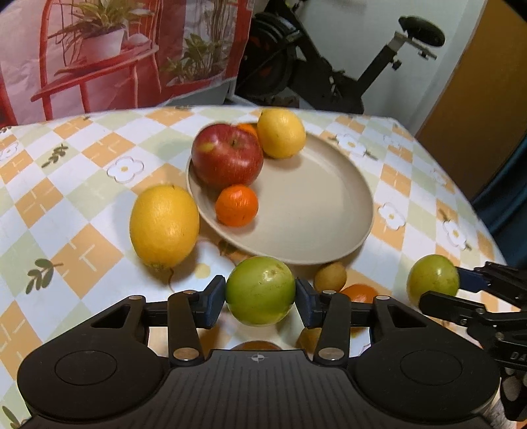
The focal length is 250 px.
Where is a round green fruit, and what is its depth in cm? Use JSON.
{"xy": [260, 286], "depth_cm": 12.3}
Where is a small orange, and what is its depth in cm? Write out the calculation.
Location: (236, 203)
Edge pixels: (214, 205), (258, 205)
Size in the image = 258 - 214 = 44 px
Real size ≈ 3.6 cm
Distance from the camera = focal length × real size / size in the image = 250 × 3.6 / 44 = 20.5 cm
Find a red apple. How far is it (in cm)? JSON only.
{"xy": [227, 155], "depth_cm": 20.0}
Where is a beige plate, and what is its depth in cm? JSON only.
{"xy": [315, 212], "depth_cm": 25.1}
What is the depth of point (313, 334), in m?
0.16
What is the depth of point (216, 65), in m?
0.94
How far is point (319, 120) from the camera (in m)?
0.39
